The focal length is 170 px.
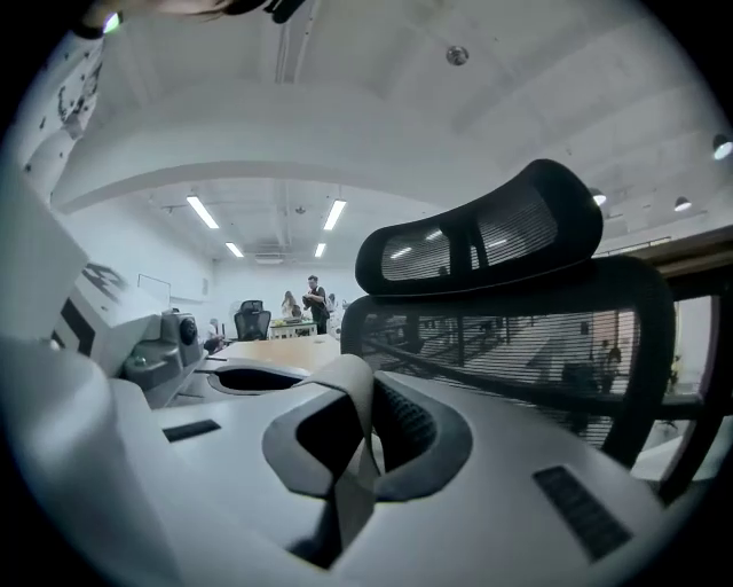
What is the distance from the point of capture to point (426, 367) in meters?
0.25

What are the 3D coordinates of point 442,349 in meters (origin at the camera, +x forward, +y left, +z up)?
(0.235, -0.103, -0.089)

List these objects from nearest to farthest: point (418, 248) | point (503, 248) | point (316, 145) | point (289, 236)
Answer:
point (503, 248)
point (418, 248)
point (316, 145)
point (289, 236)

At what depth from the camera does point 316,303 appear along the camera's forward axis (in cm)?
349.0

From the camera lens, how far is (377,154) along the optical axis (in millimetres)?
1533

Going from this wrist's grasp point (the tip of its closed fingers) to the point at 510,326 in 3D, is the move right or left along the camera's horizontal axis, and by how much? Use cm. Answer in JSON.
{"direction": "right", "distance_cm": 17.2}

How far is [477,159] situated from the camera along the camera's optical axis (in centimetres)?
227.1

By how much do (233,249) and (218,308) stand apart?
2145 mm

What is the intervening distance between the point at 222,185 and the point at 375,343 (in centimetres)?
407.0

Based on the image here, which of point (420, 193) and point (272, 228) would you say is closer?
point (420, 193)

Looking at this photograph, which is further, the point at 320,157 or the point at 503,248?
the point at 320,157

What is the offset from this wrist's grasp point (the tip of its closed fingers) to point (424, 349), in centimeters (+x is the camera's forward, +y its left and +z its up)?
(14.9, -8.8, -4.2)

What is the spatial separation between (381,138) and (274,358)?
223.7 centimetres

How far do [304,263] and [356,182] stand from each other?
462.7 centimetres

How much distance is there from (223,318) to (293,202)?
14.279 feet

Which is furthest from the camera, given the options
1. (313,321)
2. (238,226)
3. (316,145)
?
(238,226)

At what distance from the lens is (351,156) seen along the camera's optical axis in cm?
140.8

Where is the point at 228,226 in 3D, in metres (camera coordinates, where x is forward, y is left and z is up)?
(3.573, 3.683, 1.576)

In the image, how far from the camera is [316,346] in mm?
1033

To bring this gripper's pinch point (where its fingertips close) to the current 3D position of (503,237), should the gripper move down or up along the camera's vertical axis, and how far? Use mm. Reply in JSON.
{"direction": "up", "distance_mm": 119}

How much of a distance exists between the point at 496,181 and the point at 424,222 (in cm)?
359.4

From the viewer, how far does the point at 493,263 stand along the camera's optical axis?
19.8cm

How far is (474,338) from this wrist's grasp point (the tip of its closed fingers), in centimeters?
17.3

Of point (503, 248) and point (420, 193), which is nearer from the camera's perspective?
point (503, 248)

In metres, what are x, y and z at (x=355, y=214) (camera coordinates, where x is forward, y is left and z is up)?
(4.181, 0.412, 1.840)

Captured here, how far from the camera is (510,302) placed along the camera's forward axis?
6.92 inches

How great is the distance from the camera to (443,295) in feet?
0.80
